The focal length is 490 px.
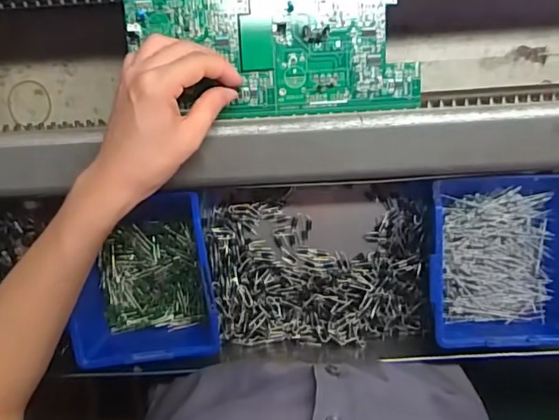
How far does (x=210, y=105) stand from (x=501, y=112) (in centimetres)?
21.7

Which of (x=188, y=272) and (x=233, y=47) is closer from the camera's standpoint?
(x=233, y=47)

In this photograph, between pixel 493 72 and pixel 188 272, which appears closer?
pixel 188 272

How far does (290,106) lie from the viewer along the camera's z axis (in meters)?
0.382

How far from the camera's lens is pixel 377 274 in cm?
43.7

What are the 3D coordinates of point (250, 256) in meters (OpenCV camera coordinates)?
(-0.026, 0.042, 0.442)

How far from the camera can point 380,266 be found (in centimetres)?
43.7

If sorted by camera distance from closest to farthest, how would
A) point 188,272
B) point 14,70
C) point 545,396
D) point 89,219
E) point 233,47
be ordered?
point 89,219, point 233,47, point 188,272, point 14,70, point 545,396

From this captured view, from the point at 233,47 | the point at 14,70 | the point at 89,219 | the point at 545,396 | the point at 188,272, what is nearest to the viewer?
the point at 89,219

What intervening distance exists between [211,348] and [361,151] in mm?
197

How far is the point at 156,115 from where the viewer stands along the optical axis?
1.041 ft

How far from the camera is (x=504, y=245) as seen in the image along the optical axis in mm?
415

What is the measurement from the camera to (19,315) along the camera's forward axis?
328 millimetres

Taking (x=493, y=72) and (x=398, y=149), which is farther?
(x=493, y=72)

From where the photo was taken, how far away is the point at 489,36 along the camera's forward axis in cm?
47.3

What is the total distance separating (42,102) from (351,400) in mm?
394

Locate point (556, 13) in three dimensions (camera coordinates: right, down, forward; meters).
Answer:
(0.253, -0.179, 0.462)

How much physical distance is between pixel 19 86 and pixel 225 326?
0.304 m

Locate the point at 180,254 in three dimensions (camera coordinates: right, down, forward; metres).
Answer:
(-0.087, 0.039, 0.431)

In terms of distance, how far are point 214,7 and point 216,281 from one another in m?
0.225

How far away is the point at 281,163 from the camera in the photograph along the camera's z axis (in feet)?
1.254

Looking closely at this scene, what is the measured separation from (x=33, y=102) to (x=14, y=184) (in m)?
0.126

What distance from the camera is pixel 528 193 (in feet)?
1.341
